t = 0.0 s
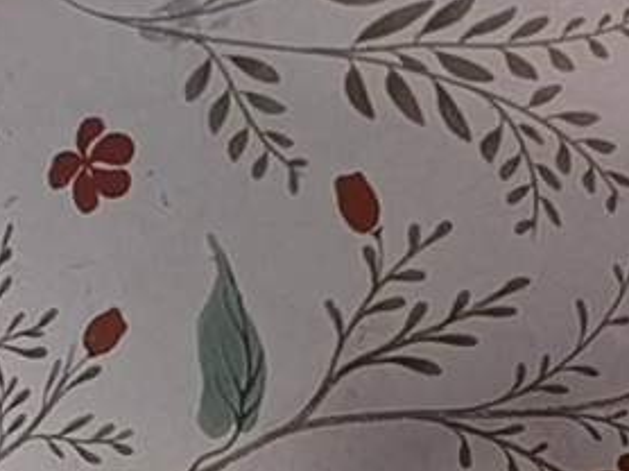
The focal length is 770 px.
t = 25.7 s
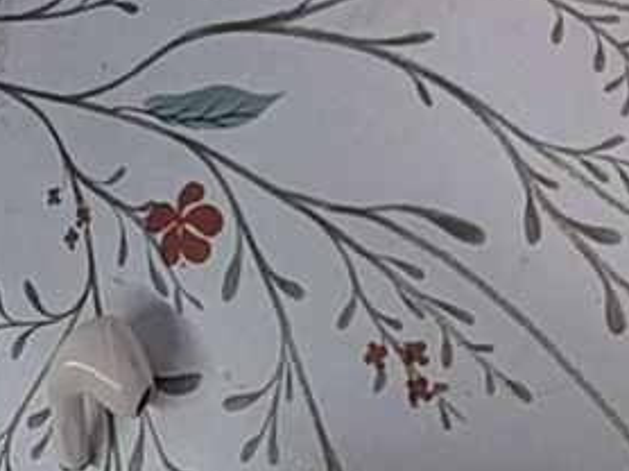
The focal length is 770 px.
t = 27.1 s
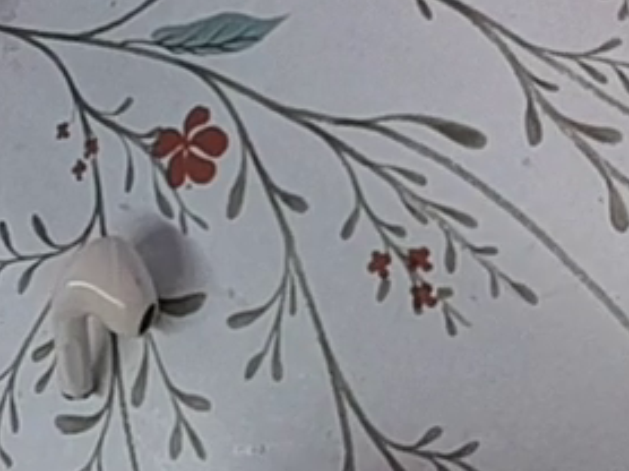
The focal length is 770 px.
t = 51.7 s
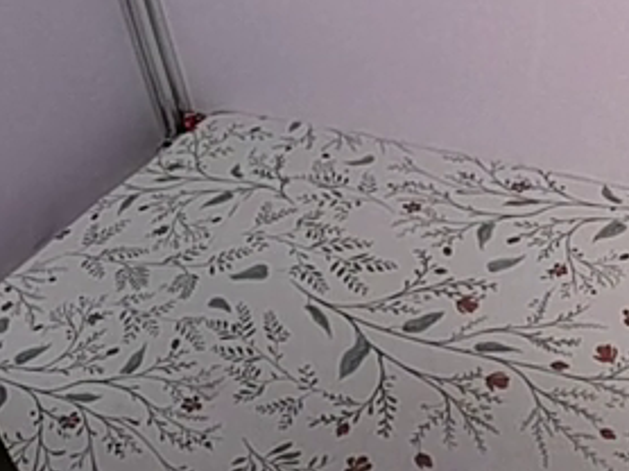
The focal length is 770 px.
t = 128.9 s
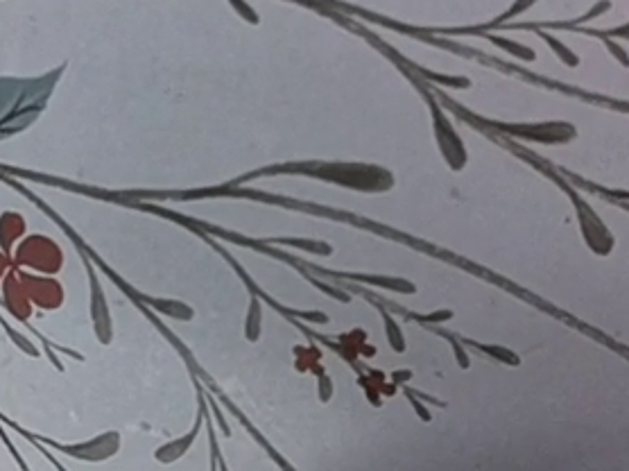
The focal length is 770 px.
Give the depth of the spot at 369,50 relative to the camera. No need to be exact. ~3 in
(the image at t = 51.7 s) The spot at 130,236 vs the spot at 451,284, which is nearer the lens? the spot at 451,284
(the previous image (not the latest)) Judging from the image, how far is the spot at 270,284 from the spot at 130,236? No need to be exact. ~6 in
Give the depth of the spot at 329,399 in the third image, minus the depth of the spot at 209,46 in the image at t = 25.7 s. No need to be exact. -1 in
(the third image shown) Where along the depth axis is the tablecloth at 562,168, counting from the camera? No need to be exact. ~4 in
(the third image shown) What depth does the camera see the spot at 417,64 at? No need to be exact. ~5 in
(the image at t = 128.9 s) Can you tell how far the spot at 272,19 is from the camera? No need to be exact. ~3 in
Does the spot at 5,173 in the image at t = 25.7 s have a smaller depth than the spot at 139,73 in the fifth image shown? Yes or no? no
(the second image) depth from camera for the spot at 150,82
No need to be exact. ~6 in
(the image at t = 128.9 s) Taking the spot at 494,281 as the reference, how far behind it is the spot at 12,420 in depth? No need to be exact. ~1 in
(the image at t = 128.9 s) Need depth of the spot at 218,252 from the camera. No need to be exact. ~4 in
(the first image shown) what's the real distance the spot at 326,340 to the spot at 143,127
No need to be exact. ~2 in
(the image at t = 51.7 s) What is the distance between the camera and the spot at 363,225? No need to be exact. ~25 in
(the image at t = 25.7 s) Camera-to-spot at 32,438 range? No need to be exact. ~6 in
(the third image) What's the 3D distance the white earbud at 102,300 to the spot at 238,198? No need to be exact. ~1 in
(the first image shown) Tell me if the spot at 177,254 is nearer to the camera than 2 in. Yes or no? no
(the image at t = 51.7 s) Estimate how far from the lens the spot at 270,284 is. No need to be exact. ~23 in
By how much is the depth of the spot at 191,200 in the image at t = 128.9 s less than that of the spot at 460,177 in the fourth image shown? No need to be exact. 22 in
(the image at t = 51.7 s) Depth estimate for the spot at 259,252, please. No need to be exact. ~25 in
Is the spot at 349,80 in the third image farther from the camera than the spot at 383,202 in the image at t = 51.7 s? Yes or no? no
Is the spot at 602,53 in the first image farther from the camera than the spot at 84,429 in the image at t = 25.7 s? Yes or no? no
